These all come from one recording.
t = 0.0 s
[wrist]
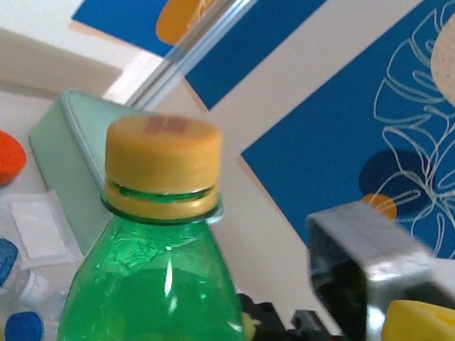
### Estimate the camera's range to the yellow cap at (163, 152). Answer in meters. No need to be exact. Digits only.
0.09

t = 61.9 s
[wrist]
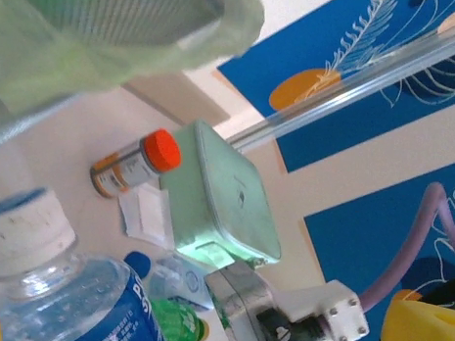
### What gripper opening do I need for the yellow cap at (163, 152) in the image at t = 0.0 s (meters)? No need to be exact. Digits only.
0.03

